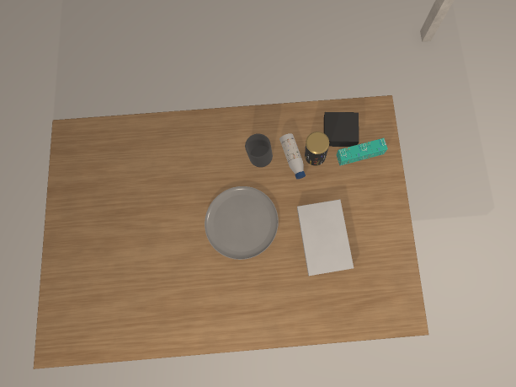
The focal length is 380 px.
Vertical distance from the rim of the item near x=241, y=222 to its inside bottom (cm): 1.3
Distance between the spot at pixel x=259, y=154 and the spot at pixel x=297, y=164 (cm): 12.9
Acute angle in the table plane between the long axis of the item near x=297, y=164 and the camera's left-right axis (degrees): 72
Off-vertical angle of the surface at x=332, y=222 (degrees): 90
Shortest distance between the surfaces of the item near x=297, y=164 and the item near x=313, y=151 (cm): 1.2
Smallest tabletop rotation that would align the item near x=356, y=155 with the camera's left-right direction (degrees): 14
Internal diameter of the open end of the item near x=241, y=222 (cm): 21.1
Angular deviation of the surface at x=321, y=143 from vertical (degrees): 90
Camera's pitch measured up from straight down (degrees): 14
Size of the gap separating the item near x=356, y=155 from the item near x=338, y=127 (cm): 0.9
